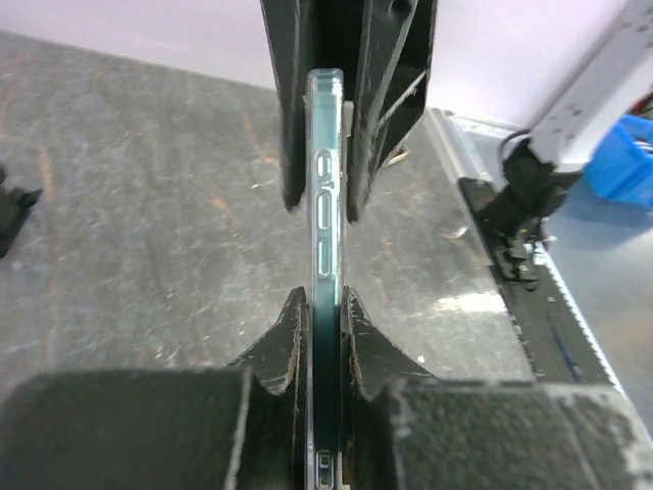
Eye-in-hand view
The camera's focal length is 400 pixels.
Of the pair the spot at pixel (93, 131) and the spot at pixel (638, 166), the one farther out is the spot at pixel (638, 166).
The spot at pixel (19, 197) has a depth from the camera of thirty-six centimetres.
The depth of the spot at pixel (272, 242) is forty-six centimetres.
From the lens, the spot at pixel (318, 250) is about eleven centimetres away.
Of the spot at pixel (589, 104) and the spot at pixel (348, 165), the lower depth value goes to the spot at pixel (348, 165).
